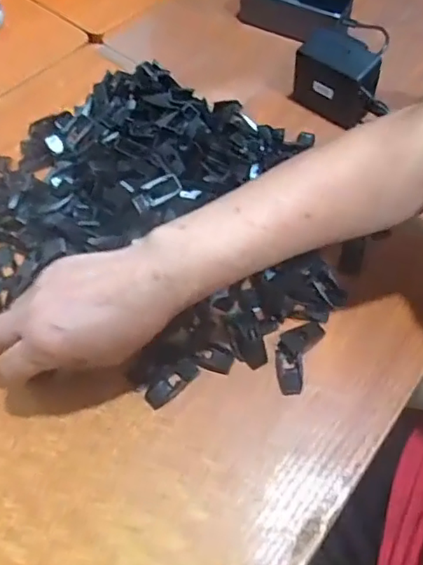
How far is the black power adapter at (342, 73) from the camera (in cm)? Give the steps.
Opposite edges: (339, 29), (339, 127)
Real size ≈ 9.9 cm
Size in the image = 127 − 29 = 98 px
Focal length ≈ 560 px
Depth = focal length × real size ÷ size in the image = 560 × 9.9 ÷ 98 = 56.6 cm
